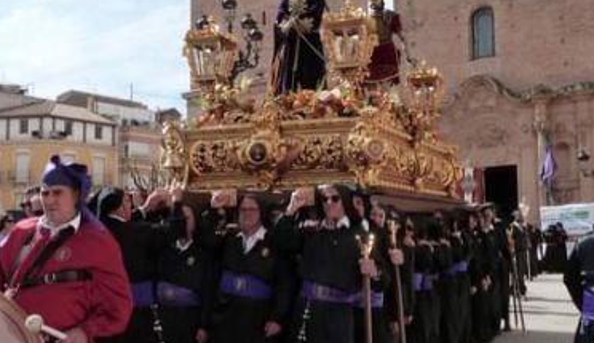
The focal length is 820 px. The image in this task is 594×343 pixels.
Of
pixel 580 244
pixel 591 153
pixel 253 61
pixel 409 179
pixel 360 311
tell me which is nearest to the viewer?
pixel 580 244

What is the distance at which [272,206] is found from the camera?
7125mm

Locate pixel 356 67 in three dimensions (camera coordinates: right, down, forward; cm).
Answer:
(57, -99, 777)

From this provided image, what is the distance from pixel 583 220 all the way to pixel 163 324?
25.8m

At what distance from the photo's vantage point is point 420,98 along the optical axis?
9662mm

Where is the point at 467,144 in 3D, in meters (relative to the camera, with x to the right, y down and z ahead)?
(7.49, -1.20, 36.23)

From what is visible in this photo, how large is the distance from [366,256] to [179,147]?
2769mm

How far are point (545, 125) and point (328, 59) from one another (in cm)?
2797

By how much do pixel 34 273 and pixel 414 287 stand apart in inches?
177

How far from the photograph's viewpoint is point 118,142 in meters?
59.8

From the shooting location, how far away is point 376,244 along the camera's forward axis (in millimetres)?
6554

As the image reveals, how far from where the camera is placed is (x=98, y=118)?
2268 inches

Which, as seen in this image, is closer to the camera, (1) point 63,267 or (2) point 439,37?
(1) point 63,267

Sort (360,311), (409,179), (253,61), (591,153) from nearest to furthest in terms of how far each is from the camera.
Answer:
1. (360,311)
2. (409,179)
3. (253,61)
4. (591,153)

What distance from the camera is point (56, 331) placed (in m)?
3.88

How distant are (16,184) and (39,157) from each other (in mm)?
2368

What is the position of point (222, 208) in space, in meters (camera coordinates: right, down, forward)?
(-0.60, 0.30, 6.67)

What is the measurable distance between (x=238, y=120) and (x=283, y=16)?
67.4 inches

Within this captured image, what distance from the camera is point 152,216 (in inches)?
276

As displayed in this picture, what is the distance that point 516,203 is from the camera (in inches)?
1393

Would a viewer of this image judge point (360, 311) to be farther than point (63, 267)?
Yes

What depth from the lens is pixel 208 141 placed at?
316 inches

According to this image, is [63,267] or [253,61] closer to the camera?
[63,267]
